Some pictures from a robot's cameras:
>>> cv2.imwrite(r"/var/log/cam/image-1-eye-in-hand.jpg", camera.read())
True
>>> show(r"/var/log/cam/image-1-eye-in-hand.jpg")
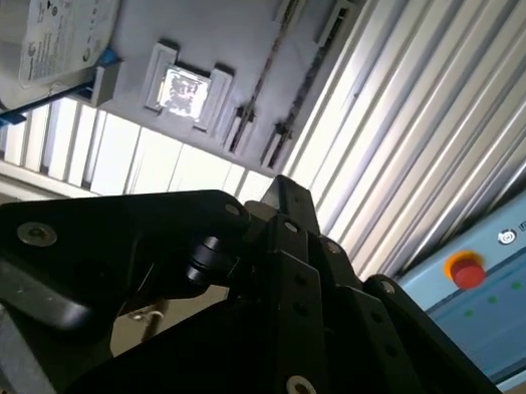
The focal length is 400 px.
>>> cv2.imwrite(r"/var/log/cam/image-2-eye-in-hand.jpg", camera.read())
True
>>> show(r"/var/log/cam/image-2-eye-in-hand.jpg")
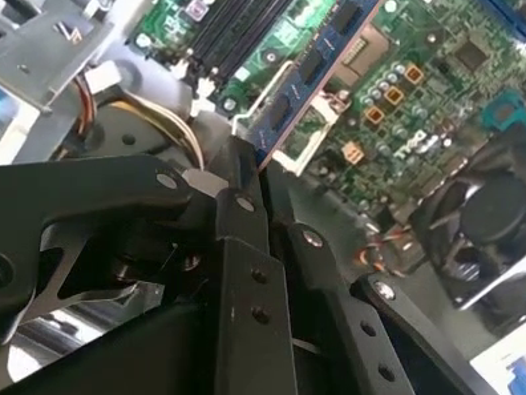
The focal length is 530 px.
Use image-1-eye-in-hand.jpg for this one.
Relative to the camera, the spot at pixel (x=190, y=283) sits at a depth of 4.1 inches.
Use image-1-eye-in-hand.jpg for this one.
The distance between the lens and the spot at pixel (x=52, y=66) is 9.7 inches.
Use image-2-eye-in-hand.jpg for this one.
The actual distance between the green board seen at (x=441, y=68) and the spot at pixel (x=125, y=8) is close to 8.4 inches.
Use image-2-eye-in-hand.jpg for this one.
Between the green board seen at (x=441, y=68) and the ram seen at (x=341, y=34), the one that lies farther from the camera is the green board.
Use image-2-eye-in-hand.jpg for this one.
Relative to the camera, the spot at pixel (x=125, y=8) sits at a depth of 13.1 inches.
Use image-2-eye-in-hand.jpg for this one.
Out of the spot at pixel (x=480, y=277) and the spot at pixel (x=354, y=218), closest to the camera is the spot at pixel (x=480, y=277).
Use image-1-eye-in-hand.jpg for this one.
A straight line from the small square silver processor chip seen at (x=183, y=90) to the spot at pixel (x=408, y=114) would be 7.7 inches long.
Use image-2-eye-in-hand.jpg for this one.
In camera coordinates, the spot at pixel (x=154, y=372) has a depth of 2.8 inches.
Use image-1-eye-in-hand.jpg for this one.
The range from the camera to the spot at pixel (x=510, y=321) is 16.6 inches.
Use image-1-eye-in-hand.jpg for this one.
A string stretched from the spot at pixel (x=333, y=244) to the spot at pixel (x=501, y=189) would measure 13.1 inches.
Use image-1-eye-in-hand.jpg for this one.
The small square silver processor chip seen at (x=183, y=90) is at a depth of 12.8 inches.
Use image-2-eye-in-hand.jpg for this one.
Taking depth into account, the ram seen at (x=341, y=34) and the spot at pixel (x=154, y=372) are 4.3 inches apart.
